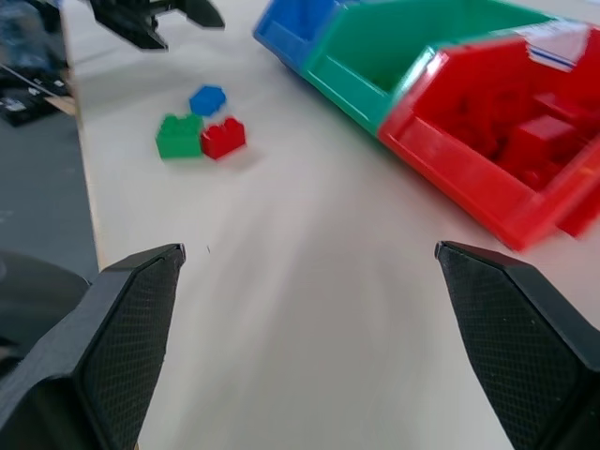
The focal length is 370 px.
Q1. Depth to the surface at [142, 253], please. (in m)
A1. 0.087 meters or so.

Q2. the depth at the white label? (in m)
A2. About 0.260 meters.

